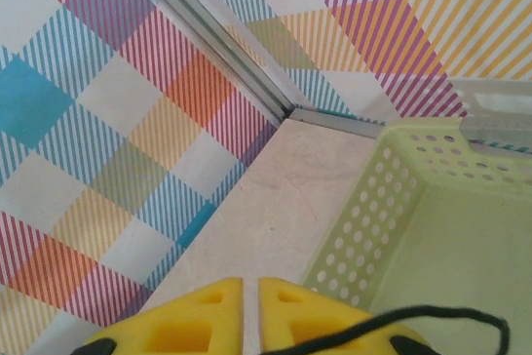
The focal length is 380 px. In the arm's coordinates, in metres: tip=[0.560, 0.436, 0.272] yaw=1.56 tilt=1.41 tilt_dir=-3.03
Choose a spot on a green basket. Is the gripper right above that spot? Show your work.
Green basket: at (365, 220)
Going straight down, the gripper lands: below the image
Offset right in the image ≈ -0.019 m
Offset up in the image ≈ 0.168 m
Image right, in the arm's axes = (cos(yaw), sin(yaw)) = (cos(1.56), sin(1.56)) = (0.011, 1.000)
Image up, in the arm's axes = (-sin(yaw), cos(yaw)) = (-1.000, 0.011)
Move = offset right × image right + offset up × image up = -0.019 × (0.011, 1.000) + 0.168 × (-1.000, 0.011) = (-0.168, -0.017) m
Target = tip + move = (0.560, 0.436) + (-0.168, -0.017) = (0.392, 0.419) m
Length of the move = √((-0.168)² + (-0.017)²) = 0.169 m
Lined up (within 0.02 m)? 0.169 ≥ 0.02, so no
